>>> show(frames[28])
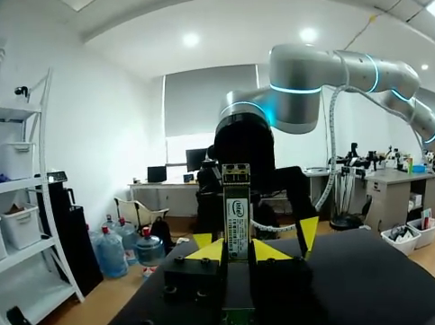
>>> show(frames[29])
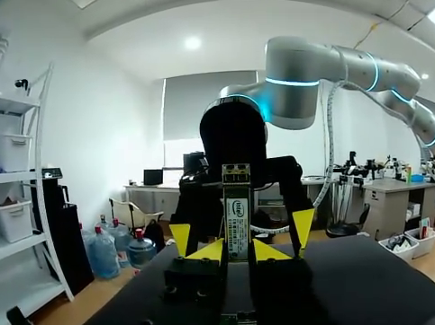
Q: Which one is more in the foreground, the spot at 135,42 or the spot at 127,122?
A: The closer one is the spot at 135,42.
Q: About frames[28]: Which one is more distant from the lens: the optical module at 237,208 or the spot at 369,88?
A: It would be the spot at 369,88.
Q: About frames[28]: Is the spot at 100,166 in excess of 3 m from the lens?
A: No.
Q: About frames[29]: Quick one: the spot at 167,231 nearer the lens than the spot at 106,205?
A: No.
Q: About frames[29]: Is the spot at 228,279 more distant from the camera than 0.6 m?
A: No.
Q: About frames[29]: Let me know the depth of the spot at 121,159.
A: Estimated at 2.54 m.
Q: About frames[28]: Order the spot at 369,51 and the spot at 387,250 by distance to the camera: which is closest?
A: The spot at 387,250, it seems.
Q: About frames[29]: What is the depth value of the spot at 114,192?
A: I'd say 2.33 m.
